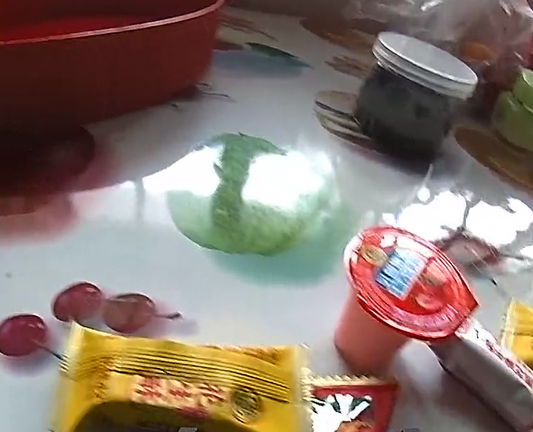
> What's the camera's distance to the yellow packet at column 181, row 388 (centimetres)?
12.1 cm
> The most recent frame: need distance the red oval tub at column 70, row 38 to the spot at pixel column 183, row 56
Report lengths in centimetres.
7.5 cm
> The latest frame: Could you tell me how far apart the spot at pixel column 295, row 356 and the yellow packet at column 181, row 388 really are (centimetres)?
4.1 cm
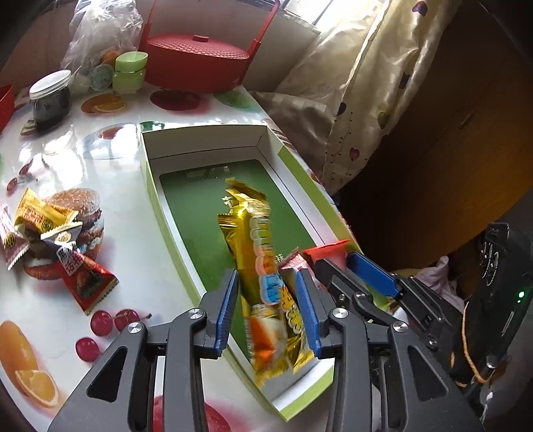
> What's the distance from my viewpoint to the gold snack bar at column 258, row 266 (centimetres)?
12.2 cm
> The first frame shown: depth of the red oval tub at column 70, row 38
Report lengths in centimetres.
20.4 cm
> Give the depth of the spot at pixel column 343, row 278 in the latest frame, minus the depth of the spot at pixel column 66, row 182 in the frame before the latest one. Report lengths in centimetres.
-7.0 cm
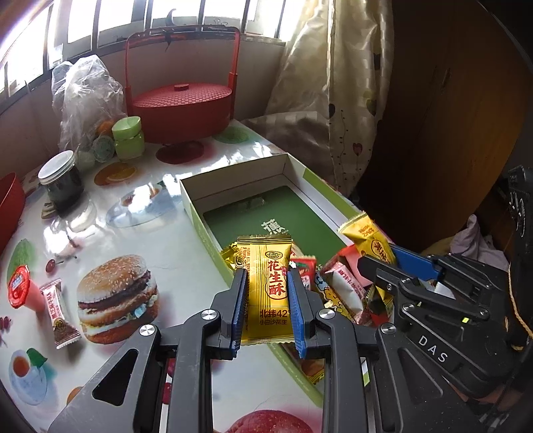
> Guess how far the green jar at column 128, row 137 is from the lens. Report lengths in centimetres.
24.6 cm
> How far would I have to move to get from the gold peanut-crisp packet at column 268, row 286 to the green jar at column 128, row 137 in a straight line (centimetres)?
30.4 cm
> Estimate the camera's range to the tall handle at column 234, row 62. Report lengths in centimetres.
33.1 cm
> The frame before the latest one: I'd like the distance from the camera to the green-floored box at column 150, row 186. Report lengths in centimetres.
13.8 cm
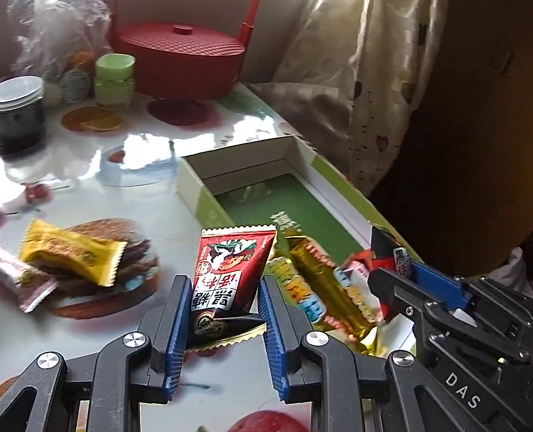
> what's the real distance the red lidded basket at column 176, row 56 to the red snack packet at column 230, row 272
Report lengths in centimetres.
33.8 cm
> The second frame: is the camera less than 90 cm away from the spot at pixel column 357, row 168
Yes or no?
Yes
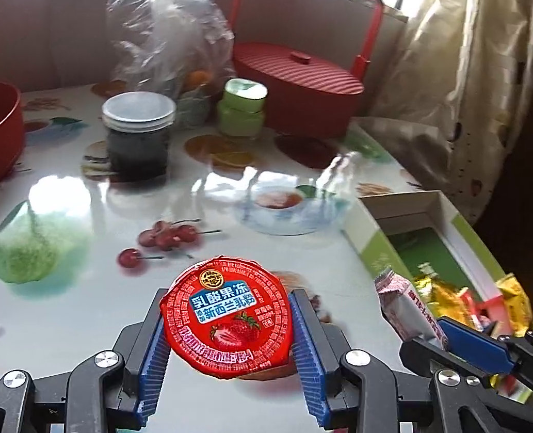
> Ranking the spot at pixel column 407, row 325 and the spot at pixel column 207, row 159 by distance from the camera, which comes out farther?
The spot at pixel column 207, row 159
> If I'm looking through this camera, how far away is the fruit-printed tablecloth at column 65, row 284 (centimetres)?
18.8 cm
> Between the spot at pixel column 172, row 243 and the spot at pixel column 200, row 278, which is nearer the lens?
The spot at pixel column 200, row 278
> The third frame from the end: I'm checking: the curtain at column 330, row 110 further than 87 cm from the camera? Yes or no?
No
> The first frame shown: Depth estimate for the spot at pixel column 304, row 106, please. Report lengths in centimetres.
30.2 cm
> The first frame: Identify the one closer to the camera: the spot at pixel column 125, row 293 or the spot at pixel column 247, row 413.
The spot at pixel column 247, row 413
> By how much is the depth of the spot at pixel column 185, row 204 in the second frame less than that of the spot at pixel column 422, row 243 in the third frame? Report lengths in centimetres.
56.6 cm
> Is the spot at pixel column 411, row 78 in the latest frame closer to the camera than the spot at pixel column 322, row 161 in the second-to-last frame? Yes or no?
No
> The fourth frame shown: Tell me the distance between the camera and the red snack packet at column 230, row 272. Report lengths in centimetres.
10.8 cm
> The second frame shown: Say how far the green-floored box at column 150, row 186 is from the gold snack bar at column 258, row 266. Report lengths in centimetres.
10.1 cm
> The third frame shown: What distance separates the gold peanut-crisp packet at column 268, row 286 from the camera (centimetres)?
11.1 cm
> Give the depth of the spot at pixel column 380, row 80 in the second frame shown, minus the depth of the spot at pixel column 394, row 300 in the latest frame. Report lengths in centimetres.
25.0 cm
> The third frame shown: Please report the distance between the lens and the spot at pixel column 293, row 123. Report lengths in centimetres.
53.7 cm
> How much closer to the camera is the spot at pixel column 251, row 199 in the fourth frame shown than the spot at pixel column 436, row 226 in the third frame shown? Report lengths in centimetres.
37.4 cm
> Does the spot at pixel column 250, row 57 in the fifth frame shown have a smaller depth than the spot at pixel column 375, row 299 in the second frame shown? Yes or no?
No
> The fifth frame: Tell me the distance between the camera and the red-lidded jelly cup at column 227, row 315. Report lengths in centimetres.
10.3 cm
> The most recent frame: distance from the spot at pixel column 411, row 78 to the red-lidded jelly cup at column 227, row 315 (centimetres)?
76.7 cm
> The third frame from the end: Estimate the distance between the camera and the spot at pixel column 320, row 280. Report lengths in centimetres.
16.0 cm
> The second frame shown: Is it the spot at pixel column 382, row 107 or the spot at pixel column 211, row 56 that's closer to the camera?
The spot at pixel column 211, row 56
